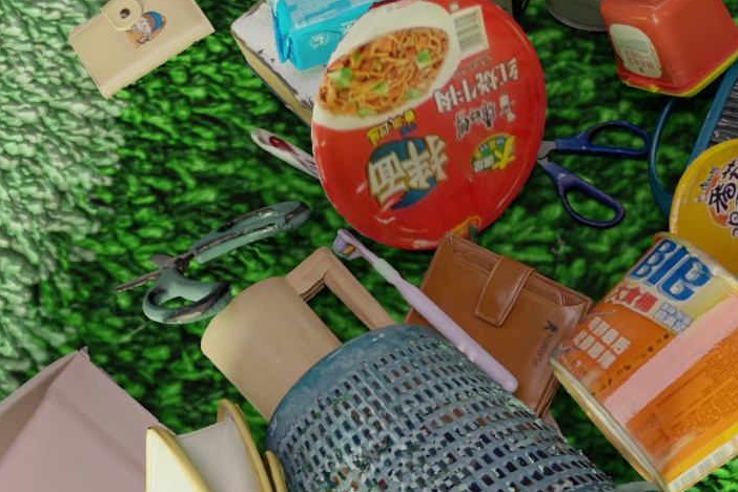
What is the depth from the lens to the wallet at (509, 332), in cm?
71.4
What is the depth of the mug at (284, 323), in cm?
72.4
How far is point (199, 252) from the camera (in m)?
0.725
